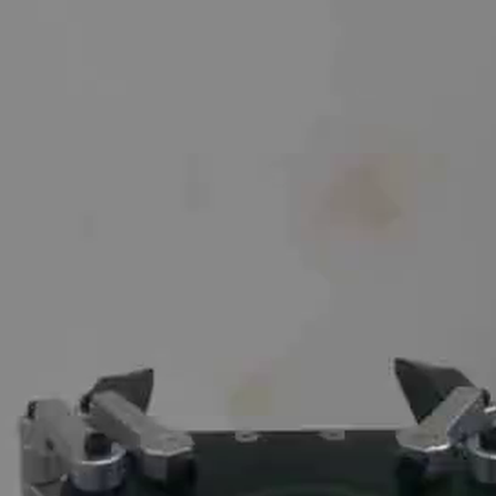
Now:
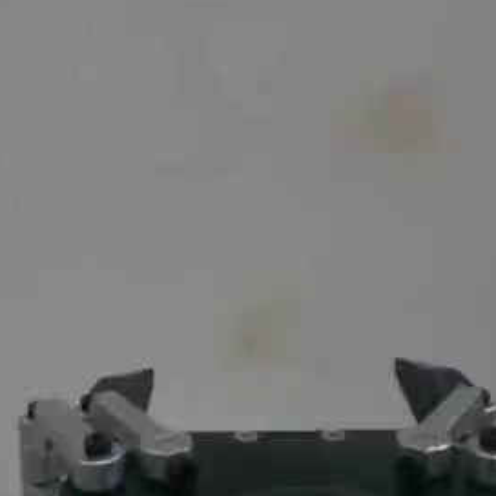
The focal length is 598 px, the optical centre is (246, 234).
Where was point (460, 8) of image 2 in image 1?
[411, 95]
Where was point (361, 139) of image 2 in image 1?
[329, 219]
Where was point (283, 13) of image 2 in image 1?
[249, 108]
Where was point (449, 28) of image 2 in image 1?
[403, 113]
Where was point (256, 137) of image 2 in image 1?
[230, 222]
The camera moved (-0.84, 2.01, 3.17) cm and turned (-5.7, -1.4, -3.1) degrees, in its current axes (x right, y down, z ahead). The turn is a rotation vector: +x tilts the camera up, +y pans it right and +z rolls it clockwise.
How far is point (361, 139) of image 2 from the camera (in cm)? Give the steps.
Match in image 1: (329, 219)
Lens distortion: small
With the camera's turn undone = (329, 219) rotated by (5.7, 1.4, 3.1) degrees = (347, 164)
Parallax in y = 164 - 139 = 25 px
Pixels from centre = 164 - 234 = -70 px
Depth = (focal length × move down - pixels from centre × move ahead) / parallax = (598 × 2.01 - (-70) × 3.17) / 25 = (1201.98 - (-221.9)) / 25 = 1423.88 / 25 = 57.0 cm
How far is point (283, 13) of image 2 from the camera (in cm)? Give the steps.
Match in image 1: (249, 108)
Lens distortion: small
With the camera's turn undone = (249, 108) rotated by (5.7, 1.4, 3.1) degrees = (273, 45)
Parallax in y = 45 - 13 = 32 px
Pixels from centre = 45 - 234 = -189 px
Depth = (focal length × move down - pixels from centre × move ahead) / parallax = (598 × 2.01 - (-189) × 3.17) / 32 = (1201.98 - (-599.13)) / 32 = 1801.11 / 32 = 56.3 cm
